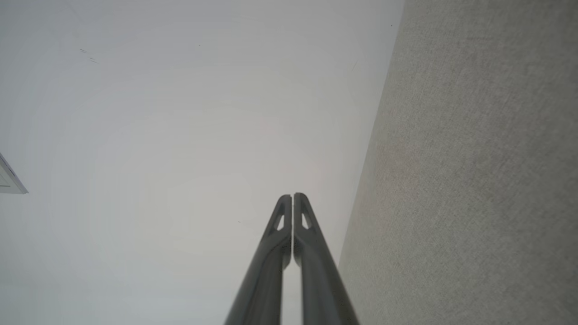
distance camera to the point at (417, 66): 9.9 in
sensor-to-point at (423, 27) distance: 9.4 in
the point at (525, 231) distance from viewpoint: 5.0 in
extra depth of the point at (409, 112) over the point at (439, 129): 2.3 in
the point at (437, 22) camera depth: 8.4 in
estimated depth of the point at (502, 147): 5.6 in
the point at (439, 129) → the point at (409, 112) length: 2.6 in
